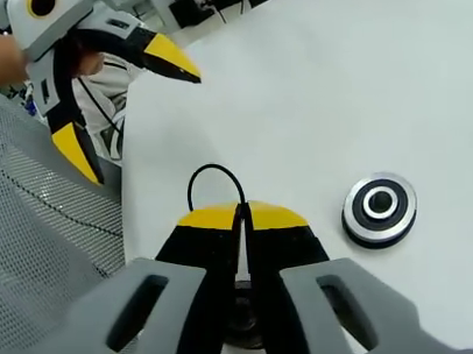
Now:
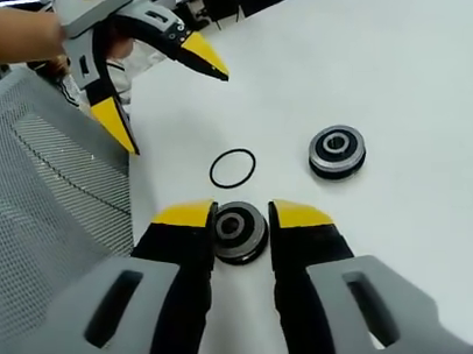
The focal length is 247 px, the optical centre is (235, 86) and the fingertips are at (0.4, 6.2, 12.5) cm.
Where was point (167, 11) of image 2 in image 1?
[128, 16]
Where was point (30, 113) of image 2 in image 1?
[6, 147]
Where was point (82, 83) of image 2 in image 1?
[43, 109]
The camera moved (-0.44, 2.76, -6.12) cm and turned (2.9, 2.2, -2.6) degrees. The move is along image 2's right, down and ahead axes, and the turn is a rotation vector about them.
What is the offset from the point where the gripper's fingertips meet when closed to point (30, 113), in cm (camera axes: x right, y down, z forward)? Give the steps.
In image 1: (6, 147)
Lens distortion: too large to triangulate
Depth: about 21.2 cm
Right of the camera: about -23.7 cm
Down from the camera: about 3.1 cm
Offset = (right, down, depth) - fingertips = (-23.7, 3.1, 21.2) - (0.4, 6.2, 12.5) = (-24.1, -3.1, 8.7) cm
Would the fingertips close on that exact spot? no
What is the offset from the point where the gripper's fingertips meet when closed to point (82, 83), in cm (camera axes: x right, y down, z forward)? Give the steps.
In image 1: (43, 109)
Lens distortion: too large to triangulate
Depth: about 17.7 cm
Right of the camera: about -12.7 cm
Down from the camera: about -0.3 cm
Offset = (right, down, depth) - fingertips = (-12.7, -0.3, 17.7) - (0.4, 6.2, 12.5) = (-13.1, -6.5, 5.2) cm
Would the fingertips close on that exact spot? no
